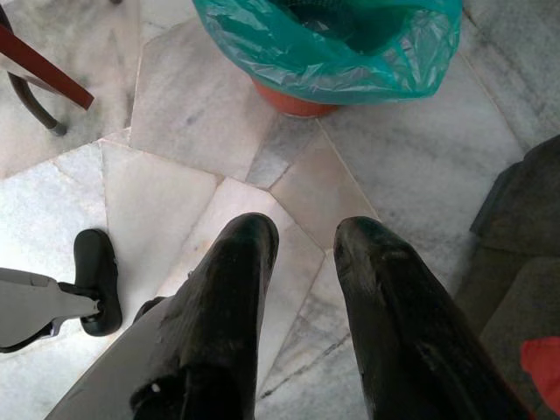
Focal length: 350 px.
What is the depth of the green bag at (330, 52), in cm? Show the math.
Real span ≈ 23.1 cm
Edges: (223, 52), (454, 52)
Span in the image = 454 - 223 = 231 px
Depth = focal length * real span / span in the image = 350 * 23.1 / 231 = 35.0 cm
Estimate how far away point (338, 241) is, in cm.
10.2
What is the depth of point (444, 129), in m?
0.640
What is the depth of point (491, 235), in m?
0.537
